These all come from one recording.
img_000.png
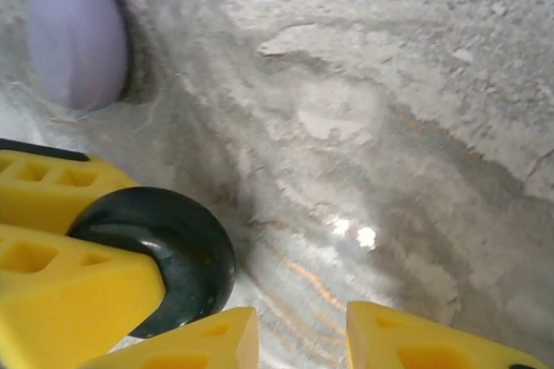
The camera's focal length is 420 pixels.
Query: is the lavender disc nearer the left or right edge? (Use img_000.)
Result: left
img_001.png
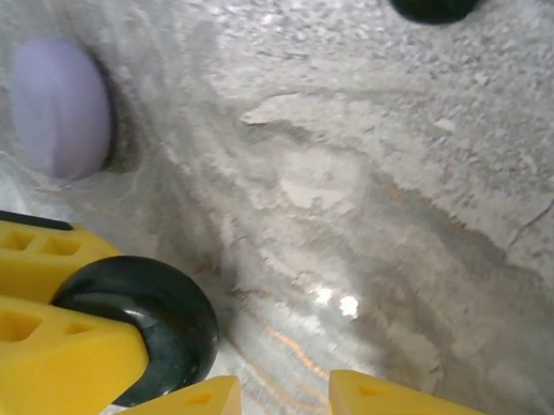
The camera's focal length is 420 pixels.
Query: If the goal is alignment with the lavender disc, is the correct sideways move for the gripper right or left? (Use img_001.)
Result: left
